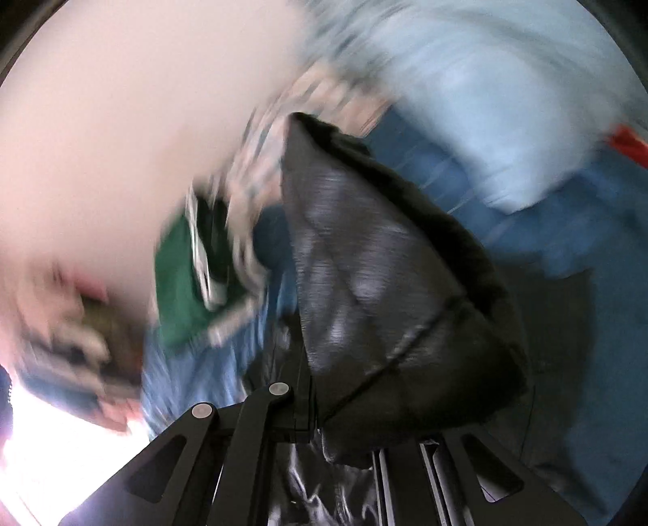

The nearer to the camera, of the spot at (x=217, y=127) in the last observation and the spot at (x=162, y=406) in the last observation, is the spot at (x=162, y=406) in the last observation.
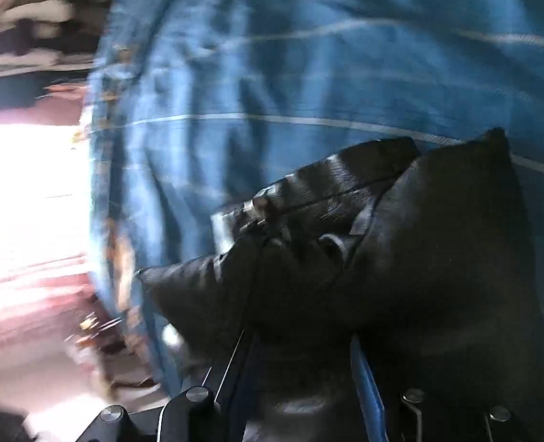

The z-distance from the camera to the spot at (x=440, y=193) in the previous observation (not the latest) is 325 millimetres.
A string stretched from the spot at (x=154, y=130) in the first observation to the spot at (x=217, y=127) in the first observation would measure 355 millimetres.
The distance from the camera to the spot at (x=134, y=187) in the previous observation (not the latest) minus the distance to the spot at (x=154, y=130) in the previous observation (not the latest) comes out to 186 millimetres.
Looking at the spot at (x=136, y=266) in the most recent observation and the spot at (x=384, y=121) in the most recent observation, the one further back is the spot at (x=136, y=266) in the most recent observation.
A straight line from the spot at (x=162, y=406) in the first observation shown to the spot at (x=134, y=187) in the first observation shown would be 1191 millimetres long.
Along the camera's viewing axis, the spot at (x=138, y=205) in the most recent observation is 413 millimetres out.
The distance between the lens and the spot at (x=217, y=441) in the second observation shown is 58 millimetres.
